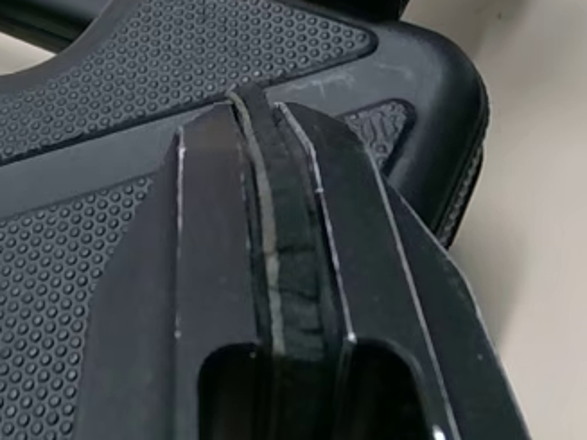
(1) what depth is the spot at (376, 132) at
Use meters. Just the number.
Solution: 0.109
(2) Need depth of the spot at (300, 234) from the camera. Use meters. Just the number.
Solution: 0.066
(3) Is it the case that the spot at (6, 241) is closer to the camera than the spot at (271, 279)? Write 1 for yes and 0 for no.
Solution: 0
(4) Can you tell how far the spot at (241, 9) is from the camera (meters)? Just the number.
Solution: 0.124
